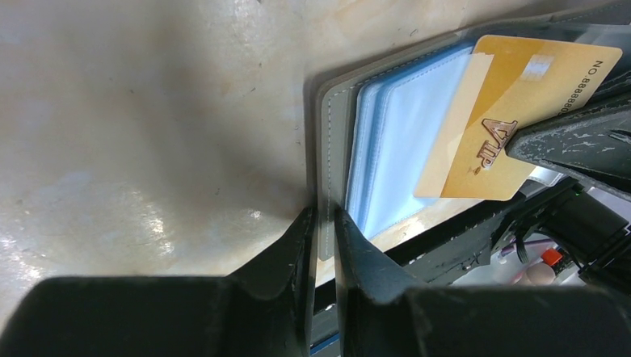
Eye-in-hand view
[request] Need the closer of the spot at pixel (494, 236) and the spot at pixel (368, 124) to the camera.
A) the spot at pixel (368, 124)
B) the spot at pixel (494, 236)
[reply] A
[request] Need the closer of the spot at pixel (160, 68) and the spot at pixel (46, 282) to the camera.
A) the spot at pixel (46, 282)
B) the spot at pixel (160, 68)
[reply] A
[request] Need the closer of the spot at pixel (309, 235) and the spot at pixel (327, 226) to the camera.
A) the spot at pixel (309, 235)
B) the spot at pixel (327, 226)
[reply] A
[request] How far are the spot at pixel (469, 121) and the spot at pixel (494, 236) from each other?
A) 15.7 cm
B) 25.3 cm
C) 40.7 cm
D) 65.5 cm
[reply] B
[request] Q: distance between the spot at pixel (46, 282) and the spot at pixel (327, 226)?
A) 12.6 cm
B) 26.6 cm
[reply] A
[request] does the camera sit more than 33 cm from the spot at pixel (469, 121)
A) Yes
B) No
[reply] B
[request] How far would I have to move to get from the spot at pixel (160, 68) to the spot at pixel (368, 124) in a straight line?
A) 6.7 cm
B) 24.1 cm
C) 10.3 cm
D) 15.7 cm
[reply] A
